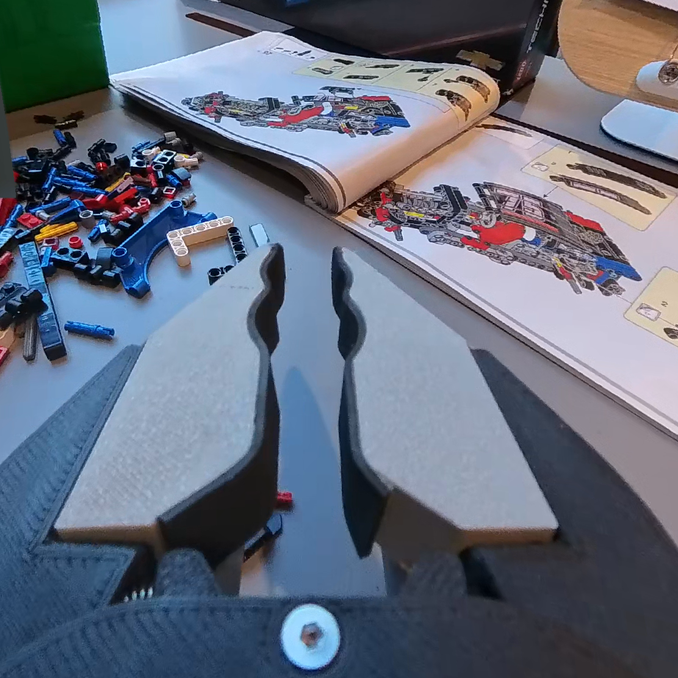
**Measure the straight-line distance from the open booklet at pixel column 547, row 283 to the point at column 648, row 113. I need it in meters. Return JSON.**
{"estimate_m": 0.255}

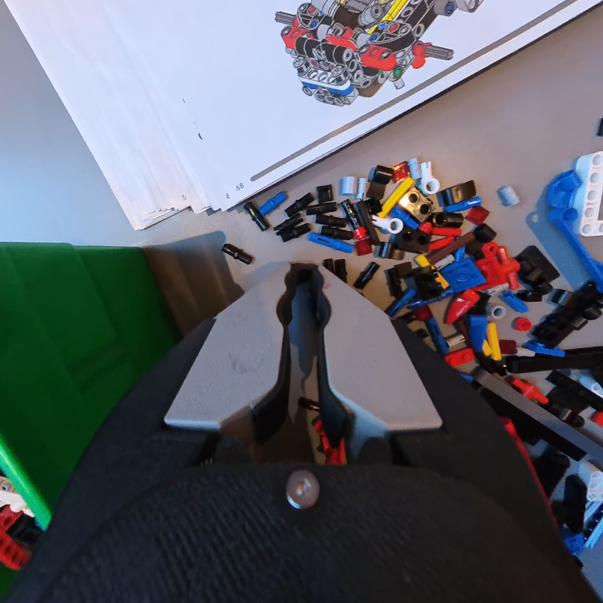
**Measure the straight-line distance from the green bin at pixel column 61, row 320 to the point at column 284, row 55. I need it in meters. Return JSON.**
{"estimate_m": 0.132}

